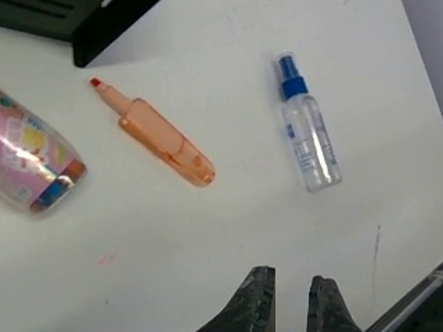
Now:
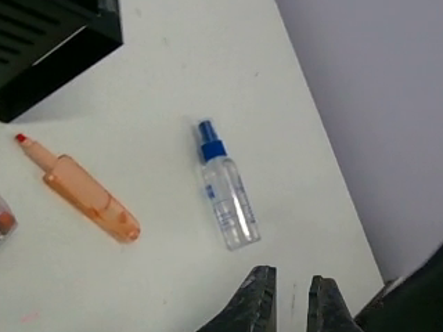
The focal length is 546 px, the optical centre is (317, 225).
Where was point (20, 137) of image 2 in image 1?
[94, 82]
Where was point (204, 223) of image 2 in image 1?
[283, 164]
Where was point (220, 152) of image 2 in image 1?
[301, 90]
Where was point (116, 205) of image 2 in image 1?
[191, 148]
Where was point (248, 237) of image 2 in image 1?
[328, 179]
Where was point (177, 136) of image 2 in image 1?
[258, 72]
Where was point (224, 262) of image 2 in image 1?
[304, 204]
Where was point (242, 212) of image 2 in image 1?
[323, 153]
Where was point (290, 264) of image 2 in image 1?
[374, 206]
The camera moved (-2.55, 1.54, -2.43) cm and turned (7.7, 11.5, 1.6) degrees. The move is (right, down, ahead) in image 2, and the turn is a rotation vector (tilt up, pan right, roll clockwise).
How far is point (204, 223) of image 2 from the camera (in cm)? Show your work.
Match in image 1: (283, 164)
Lens distortion: small
Corrected for the turn = (283, 164) rotated by (-7.7, -11.5, -1.6) degrees = (170, 240)
Parallax in x = 170 − 204 = -34 px
Pixels from centre = 170 − 317 = -147 px
Depth = (focal length × move right − pixels from centre × move ahead) / parallax = (546 × (-2.55) − (-147) × (-2.43)) / (-34) = (-1392.3 − 357.21) / (-34) = -1749.51 / (-34) = 51.5 cm
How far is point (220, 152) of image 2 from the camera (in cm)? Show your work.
Match in image 1: (301, 90)
Lens distortion: small
Corrected for the turn = (301, 90) rotated by (-7.7, -11.5, -1.6) degrees = (188, 166)
Parallax in x = 188 − 220 = -32 px
Pixels from centre = 188 − 317 = -129 px
Depth = (focal length × move right − pixels from centre × move ahead) / parallax = (546 × (-2.55) − (-129) × (-2.43)) / (-32) = (-1392.3 − 313.47) / (-32) = -1705.77 / (-32) = 53.3 cm
